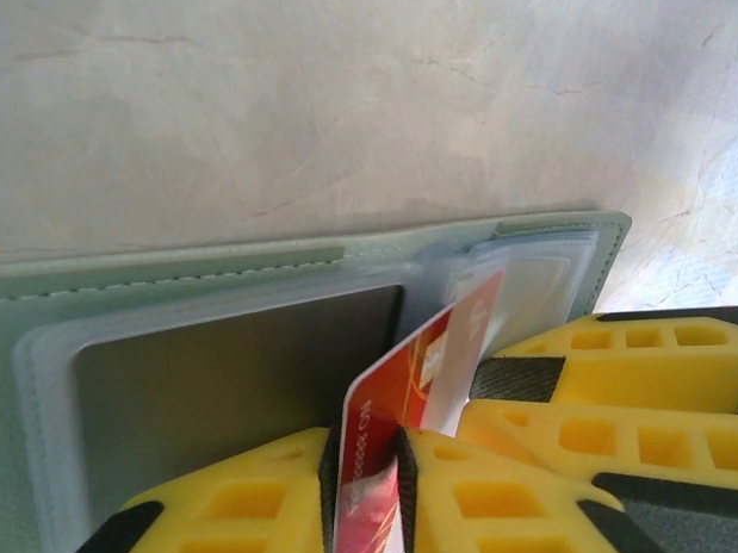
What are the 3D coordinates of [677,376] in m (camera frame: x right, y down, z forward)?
(0.071, 0.023, 0.107)

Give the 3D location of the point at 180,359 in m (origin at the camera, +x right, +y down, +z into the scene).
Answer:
(-0.027, 0.012, 0.067)

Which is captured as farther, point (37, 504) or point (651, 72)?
point (651, 72)

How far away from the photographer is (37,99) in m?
0.05

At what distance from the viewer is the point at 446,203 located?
9.4 centimetres

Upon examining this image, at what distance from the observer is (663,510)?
0.230 feet

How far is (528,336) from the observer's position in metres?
0.13

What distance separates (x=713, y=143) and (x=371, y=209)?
0.15 metres

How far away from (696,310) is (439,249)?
79 millimetres

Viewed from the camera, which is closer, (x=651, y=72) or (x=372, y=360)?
(x=372, y=360)

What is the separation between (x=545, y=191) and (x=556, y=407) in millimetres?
51

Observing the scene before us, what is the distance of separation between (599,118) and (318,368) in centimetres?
9.0

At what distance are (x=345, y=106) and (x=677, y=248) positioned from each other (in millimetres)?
185

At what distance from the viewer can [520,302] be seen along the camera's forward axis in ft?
0.39

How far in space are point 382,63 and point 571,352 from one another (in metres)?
0.09

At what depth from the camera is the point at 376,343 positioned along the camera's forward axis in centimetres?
9.1

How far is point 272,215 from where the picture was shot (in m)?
0.07

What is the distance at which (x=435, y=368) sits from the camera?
9.5 centimetres

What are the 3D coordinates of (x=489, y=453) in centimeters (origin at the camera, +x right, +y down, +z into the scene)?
(2.0, 2.9, 7.6)

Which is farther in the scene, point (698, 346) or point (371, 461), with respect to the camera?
point (698, 346)

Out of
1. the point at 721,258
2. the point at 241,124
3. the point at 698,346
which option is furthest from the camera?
the point at 721,258

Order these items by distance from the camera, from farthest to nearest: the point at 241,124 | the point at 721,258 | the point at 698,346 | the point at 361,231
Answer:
the point at 721,258, the point at 698,346, the point at 361,231, the point at 241,124

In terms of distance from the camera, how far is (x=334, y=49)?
6.5 cm
